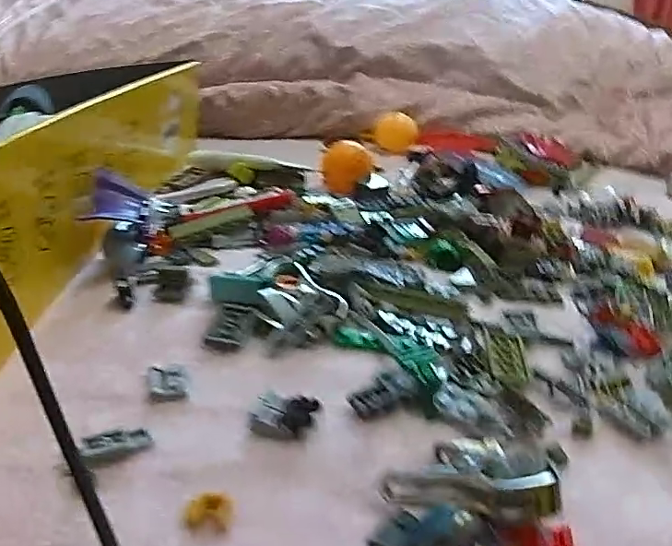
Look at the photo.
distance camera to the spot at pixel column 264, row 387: 19.4cm.
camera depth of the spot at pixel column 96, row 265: 29.3cm.
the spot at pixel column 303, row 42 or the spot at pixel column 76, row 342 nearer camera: The spot at pixel column 76, row 342.
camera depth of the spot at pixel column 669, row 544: 13.3cm.
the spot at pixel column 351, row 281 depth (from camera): 25.2cm.
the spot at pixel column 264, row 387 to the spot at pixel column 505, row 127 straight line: 45.4cm.
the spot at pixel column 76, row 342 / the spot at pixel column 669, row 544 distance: 23.5cm.
